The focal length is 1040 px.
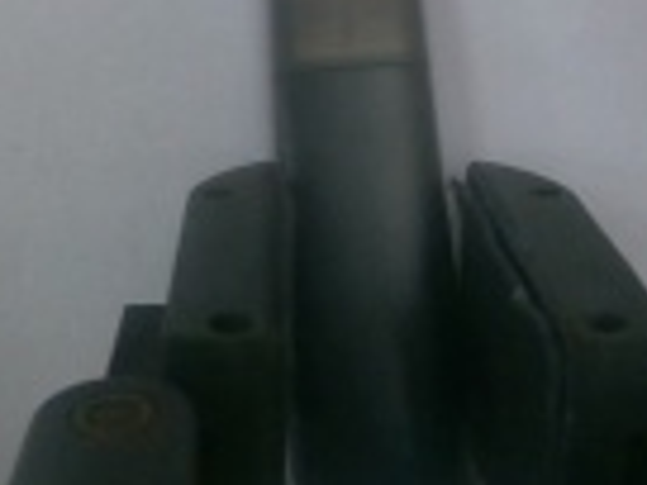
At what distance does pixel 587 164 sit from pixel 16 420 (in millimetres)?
68

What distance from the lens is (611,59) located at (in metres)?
0.113

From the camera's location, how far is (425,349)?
0.088m

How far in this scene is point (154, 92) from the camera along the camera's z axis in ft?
0.373

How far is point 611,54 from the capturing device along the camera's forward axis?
113mm

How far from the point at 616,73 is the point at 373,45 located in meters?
0.036

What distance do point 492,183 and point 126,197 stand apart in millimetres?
44

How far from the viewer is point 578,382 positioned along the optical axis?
2.74 inches

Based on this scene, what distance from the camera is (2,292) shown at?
0.113m

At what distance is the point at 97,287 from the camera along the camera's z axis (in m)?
0.113

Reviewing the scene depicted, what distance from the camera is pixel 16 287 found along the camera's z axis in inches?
4.44

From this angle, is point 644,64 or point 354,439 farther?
point 644,64

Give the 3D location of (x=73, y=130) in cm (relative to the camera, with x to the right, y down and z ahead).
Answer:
(-2.8, -1.2, 11.4)

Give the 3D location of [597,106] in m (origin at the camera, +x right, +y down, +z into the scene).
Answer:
(0.030, -0.015, 0.113)

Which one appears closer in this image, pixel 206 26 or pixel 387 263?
pixel 387 263

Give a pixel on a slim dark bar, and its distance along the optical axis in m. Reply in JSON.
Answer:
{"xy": [363, 235], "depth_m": 0.088}

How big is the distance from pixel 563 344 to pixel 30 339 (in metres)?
0.064
